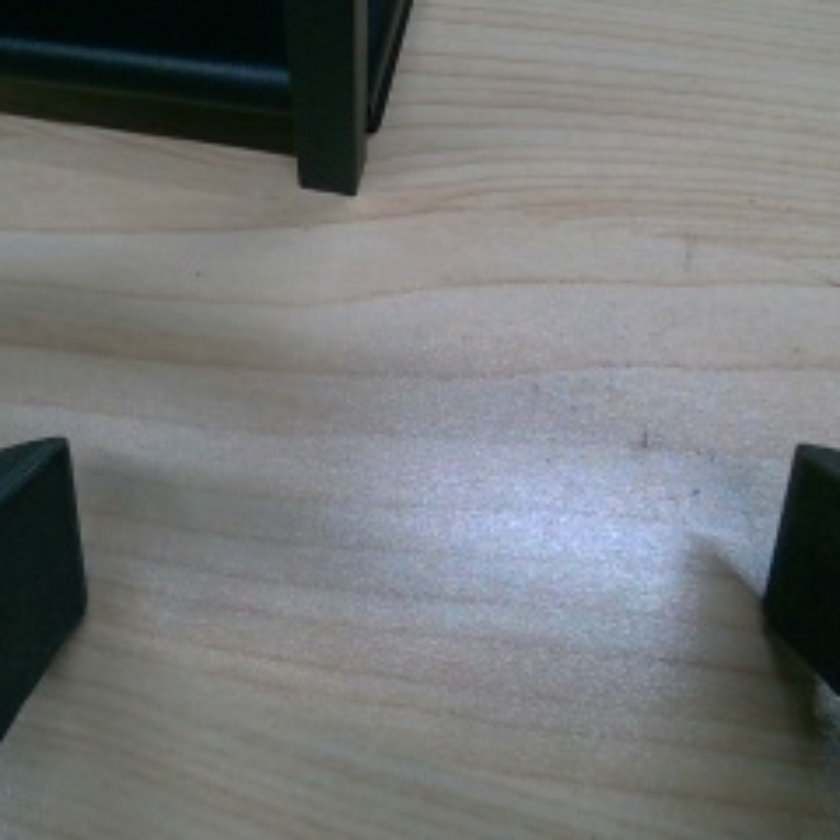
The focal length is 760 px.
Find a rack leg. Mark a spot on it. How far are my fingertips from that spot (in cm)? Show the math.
Where the fingertips would meet: pixel (416, 464), depth ≈ 11.2 cm
Rack leg: pixel (334, 96), depth ≈ 15.7 cm
Forward = object depth - fingertip depth = 15.7 - 11.2 = 4.5 cm
Right of the fingertips ≈ -1.3 cm
Down from the fingertips ≈ -7.3 cm
Total distance = sqrt(forward^2 + right^2 + down^2) = sqrt(4.5^2 + (-1.3)^2 + (-7.3)^2) = 8.7 cm
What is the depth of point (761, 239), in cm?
16.4
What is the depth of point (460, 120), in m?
0.19
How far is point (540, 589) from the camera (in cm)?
13.0
